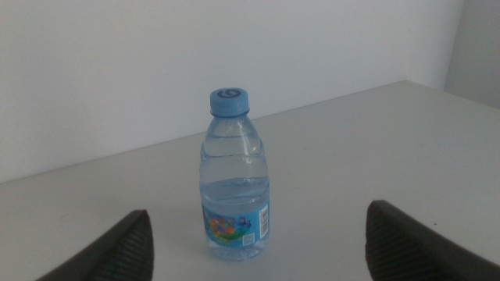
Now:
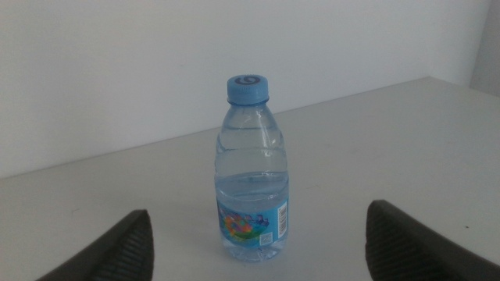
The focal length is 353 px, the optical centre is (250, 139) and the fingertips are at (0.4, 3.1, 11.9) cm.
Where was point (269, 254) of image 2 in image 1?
[252, 253]
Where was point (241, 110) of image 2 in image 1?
[224, 121]
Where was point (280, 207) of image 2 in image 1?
[261, 209]
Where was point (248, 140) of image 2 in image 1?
[231, 148]
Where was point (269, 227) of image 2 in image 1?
[251, 228]
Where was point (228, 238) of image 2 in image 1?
[213, 239]
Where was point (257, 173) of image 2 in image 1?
[239, 179]
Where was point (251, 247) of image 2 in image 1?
[235, 247]
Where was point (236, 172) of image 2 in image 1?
[219, 179]
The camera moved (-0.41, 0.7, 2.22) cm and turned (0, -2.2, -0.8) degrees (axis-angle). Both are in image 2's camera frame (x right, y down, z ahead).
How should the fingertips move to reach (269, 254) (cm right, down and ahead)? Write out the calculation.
Match in image 1: (252, 253)
Lens distortion: small
Corrected for the turn = (252, 253) rotated by (0, 2.2, 0.8) degrees = (264, 253)
Parallax in x = 264 - 269 = -5 px, too small to triangulate
Estimated depth ~ 33.5 cm
Right of the camera = (x - centre x) * depth / focal length = (269 - 250) * 33.5 / 353 = 1.8 cm
Down from the camera = (y - centre y) * depth / focal length = (254 - 139) * 33.5 / 353 = 10.9 cm
From the fingertips = (right, down, depth) - fingertips = (1.8, 10.9, 33.5) - (0.4, 3.1, 11.9) = (1.4, 7.8, 21.6) cm
Between the fingers? no
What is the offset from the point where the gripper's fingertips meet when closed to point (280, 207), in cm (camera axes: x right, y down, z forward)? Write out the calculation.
Match in image 1: (261, 209)
Lens distortion: small
Corrected for the turn = (261, 209) rotated by (0, 2.2, 0.8) degrees = (274, 209)
Parallax in x = 274 - 280 = -6 px, too small to triangulate
Estimated depth ~ 31.1 cm
Right of the camera = (x - centre x) * depth / focal length = (280 - 250) * 31.1 / 353 = 2.6 cm
Down from the camera = (y - centre y) * depth / focal length = (207 - 139) * 31.1 / 353 = 6.0 cm
From the fingertips = (right, down, depth) - fingertips = (2.6, 6.0, 31.1) - (0.4, 3.1, 11.9) = (2.2, 2.9, 19.2) cm
Between the fingers? no
